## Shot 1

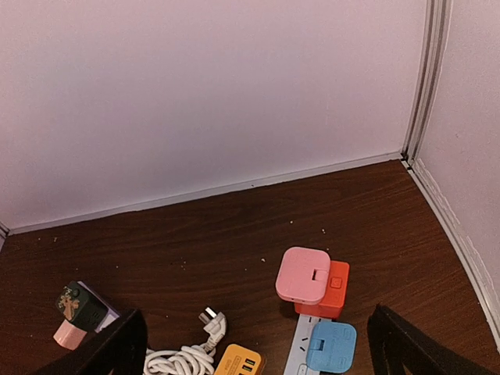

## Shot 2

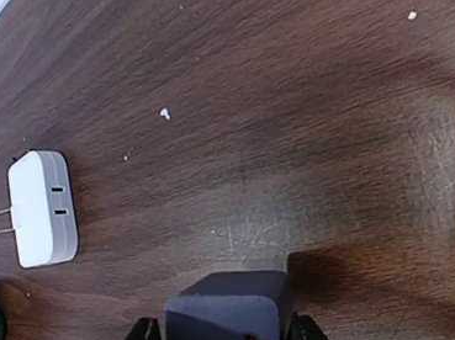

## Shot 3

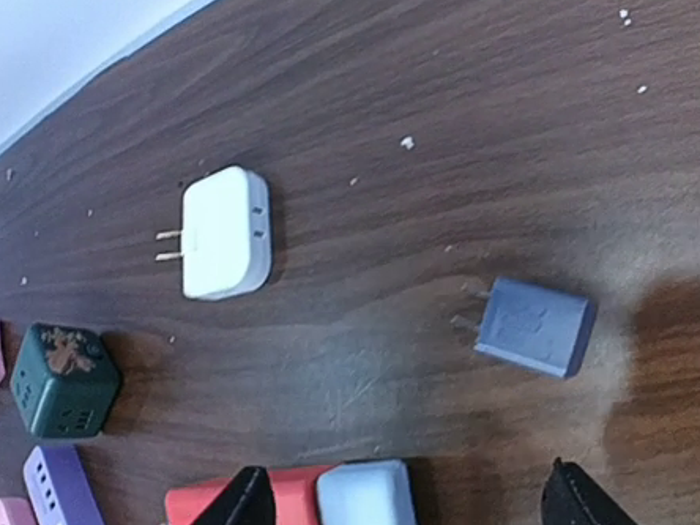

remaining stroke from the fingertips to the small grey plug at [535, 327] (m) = 0.08
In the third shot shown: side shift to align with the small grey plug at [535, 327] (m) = right by 0.04
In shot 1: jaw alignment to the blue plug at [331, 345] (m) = right by 0.09, then down by 0.20
